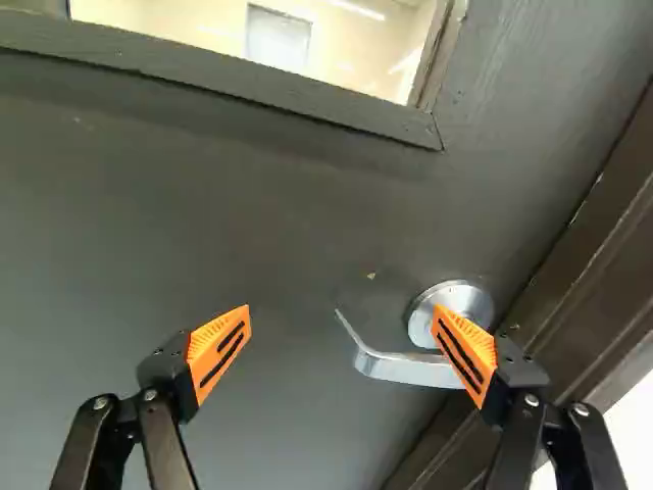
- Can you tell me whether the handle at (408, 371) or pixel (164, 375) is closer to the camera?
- It looks like pixel (164, 375) is nearer.
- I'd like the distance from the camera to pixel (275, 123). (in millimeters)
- Somewhere near 163 mm.
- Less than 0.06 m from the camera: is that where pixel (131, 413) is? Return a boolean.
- false
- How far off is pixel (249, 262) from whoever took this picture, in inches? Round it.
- Somewhere near 8 in.
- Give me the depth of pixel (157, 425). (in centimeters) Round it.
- Roughly 9 cm from the viewpoint.
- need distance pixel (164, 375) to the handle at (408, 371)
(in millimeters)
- Looks like 154 mm.
